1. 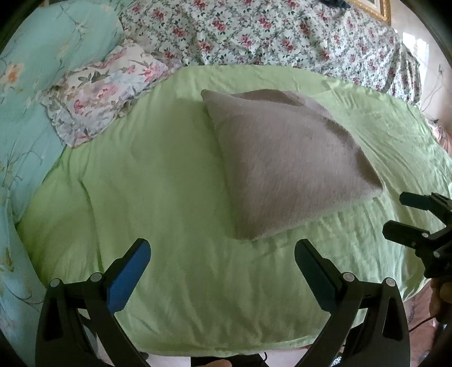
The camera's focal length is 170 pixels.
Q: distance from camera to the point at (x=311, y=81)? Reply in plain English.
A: The depth is 45.4 centimeters.
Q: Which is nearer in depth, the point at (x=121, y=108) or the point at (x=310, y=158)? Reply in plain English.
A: The point at (x=310, y=158) is the nearer one.
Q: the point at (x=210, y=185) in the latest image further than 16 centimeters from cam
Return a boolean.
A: True
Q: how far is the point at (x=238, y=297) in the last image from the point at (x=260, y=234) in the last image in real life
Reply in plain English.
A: That's roughly 7.5 centimeters.
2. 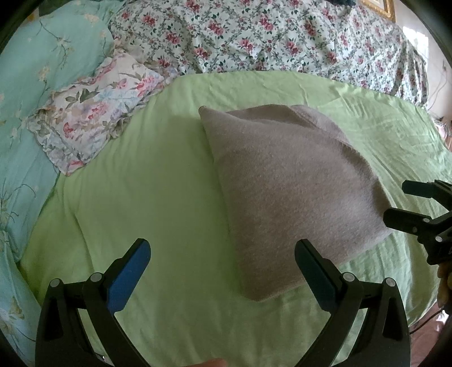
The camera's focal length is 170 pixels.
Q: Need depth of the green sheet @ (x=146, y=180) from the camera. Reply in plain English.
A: I'd estimate 30.1 centimeters.
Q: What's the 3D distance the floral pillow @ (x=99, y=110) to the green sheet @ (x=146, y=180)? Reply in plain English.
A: Just about 28.1 centimeters.
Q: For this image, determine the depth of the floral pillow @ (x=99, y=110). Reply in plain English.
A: Approximately 35.2 centimeters.
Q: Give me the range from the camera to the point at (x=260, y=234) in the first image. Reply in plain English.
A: 16.9 centimeters from the camera.
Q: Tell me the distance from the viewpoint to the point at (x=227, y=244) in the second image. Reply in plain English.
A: Close to 21.8 centimeters.
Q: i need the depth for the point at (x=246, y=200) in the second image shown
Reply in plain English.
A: 18.3 centimeters.
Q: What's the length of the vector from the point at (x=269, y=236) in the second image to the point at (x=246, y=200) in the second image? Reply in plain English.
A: Roughly 4.4 centimeters.
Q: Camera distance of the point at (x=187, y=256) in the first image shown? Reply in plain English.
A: Close to 19.8 centimeters.
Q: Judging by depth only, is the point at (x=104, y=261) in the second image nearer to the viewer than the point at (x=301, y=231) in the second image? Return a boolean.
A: False
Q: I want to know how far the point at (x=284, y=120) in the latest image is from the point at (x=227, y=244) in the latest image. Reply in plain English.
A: approx 21.6 centimeters
